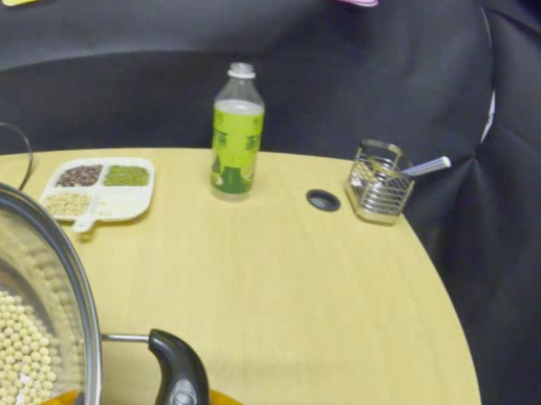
the bottle at (236, 131) → the point at (85, 302) length	34.2cm.
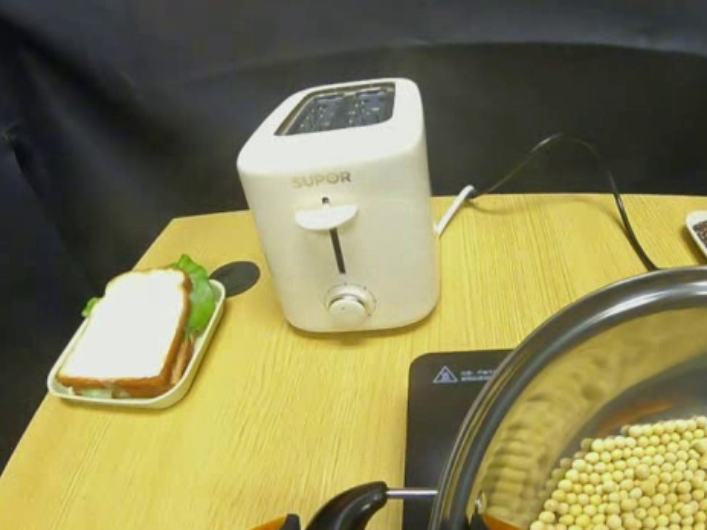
the black induction cooktop at (452, 407) → the plate at (133, 400) length	22.0cm.
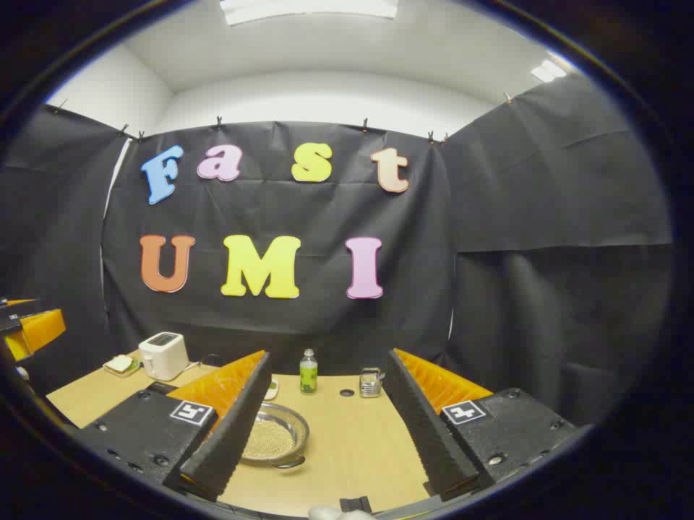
the green bottle at (309, 372) → the white toaster at (163, 354) length	54.4cm.
